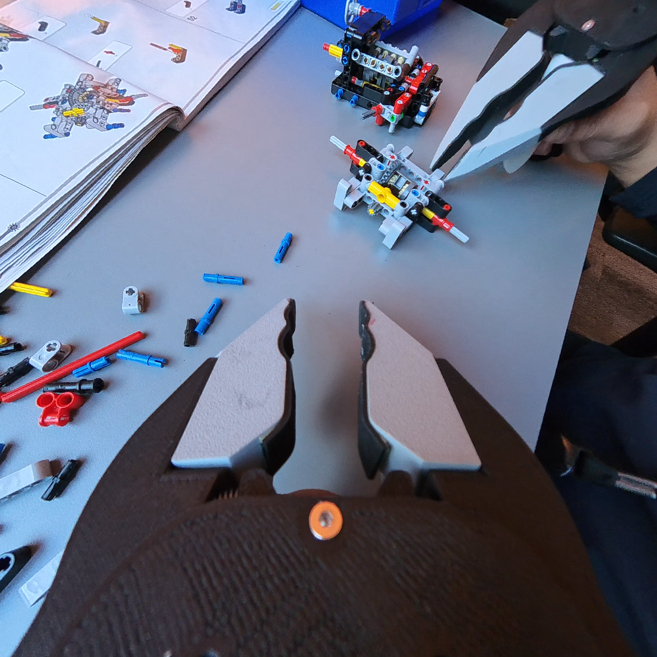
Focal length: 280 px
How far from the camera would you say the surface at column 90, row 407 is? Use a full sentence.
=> The photo places the surface at column 90, row 407 at a depth of 139 millimeters.
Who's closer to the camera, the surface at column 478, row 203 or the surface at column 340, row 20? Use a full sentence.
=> The surface at column 478, row 203 and the surface at column 340, row 20 differ in depth, and the closer of them is the surface at column 478, row 203.
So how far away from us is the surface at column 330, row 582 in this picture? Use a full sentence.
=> In this image, the depth of the surface at column 330, row 582 is roughly 43 millimeters.
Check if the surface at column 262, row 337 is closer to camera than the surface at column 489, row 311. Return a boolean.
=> True
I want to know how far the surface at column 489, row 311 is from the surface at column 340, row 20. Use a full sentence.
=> The surface at column 489, row 311 and the surface at column 340, row 20 sit about 379 millimeters from each other.
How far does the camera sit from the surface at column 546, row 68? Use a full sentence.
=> From the viewpoint of this photo, the surface at column 546, row 68 is 205 millimeters away.
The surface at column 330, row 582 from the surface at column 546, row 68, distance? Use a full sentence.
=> The distance separating the surface at column 330, row 582 and the surface at column 546, row 68 is roughly 327 millimeters.
